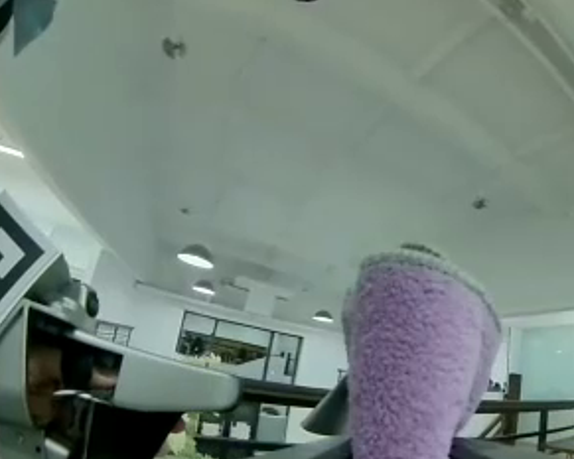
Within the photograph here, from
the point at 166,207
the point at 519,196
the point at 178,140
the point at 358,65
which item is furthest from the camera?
the point at 166,207

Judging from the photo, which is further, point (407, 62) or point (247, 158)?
point (247, 158)

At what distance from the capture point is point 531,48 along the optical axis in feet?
4.96

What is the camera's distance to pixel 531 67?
1771 millimetres

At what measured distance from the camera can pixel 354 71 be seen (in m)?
2.61

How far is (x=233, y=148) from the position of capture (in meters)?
4.11

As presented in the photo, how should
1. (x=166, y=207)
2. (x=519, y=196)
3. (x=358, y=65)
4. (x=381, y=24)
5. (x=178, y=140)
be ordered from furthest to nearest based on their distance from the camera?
(x=166, y=207), (x=178, y=140), (x=519, y=196), (x=358, y=65), (x=381, y=24)

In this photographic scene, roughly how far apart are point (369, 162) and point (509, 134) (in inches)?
66.44

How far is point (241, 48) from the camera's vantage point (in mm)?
2781

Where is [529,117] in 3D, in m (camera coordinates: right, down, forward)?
(2.121, -1.192, 2.132)

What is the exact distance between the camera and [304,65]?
2.77 m

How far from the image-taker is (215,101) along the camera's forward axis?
3.46 metres

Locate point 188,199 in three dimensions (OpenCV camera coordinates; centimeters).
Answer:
(-170.6, -52.3, 547.8)

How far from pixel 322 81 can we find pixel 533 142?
7.252ft

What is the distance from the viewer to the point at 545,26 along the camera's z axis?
1.30 meters

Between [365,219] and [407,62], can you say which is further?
[365,219]

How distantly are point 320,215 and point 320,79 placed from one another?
2.48m

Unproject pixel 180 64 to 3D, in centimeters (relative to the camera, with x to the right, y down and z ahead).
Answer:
(-116.2, -167.8, 310.0)

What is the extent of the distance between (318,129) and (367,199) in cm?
140.1

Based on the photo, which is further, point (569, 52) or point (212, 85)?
point (212, 85)

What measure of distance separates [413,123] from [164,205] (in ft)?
14.69

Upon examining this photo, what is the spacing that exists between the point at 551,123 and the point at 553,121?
0.04 meters

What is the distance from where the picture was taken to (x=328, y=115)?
3218 millimetres
